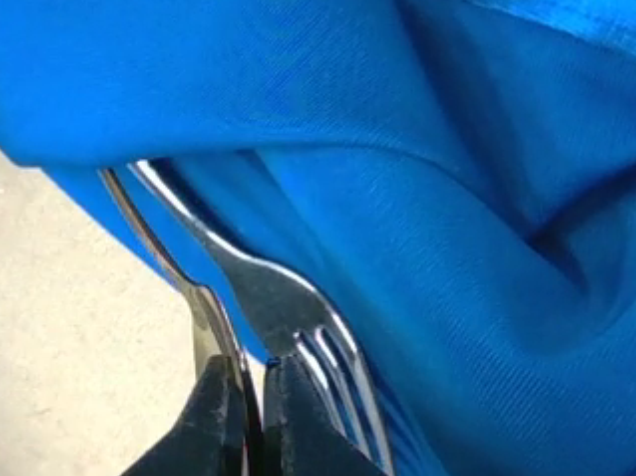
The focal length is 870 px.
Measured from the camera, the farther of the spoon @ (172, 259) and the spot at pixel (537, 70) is the spoon @ (172, 259).
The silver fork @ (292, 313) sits 17.3 cm from the camera.
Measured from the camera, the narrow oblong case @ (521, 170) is 13.7 cm away.
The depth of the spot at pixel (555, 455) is 11.7 cm.
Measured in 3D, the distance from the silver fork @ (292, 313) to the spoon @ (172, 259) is 3.8 cm.
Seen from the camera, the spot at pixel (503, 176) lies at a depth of 13.7 cm.
